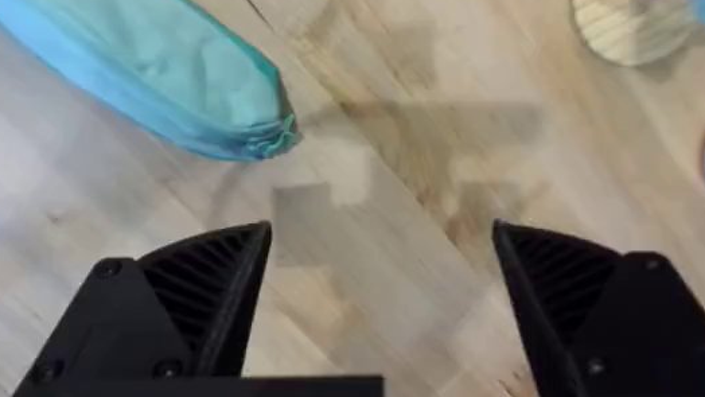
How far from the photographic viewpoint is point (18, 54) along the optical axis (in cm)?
34.5

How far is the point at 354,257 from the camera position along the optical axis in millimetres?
386

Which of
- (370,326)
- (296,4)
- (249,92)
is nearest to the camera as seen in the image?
(249,92)

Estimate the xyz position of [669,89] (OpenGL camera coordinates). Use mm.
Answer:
(248, 85, -373)

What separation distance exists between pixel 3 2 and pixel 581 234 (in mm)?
413

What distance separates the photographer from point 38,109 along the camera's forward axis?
35.3cm

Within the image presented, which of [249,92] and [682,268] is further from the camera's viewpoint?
[682,268]

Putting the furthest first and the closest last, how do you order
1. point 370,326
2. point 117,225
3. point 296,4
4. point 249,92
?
point 370,326 > point 117,225 > point 296,4 > point 249,92

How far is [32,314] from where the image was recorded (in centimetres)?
38.0

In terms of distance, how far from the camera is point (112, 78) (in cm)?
27.5

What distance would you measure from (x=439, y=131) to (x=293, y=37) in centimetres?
12.6

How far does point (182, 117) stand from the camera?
0.957 feet

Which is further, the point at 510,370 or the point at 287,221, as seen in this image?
the point at 510,370

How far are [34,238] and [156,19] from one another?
19.8cm

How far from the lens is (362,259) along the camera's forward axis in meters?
0.387

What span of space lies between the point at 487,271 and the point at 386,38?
198 mm

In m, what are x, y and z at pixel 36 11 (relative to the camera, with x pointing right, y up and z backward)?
(-0.163, 0.097, -0.261)

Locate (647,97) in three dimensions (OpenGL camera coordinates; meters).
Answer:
(0.230, 0.079, -0.373)

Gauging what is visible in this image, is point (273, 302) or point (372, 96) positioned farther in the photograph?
point (273, 302)

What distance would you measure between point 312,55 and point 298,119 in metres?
0.046

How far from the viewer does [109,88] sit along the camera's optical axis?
0.916ft

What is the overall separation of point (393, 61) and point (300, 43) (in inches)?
2.66

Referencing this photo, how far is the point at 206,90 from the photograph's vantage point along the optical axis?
0.293 metres
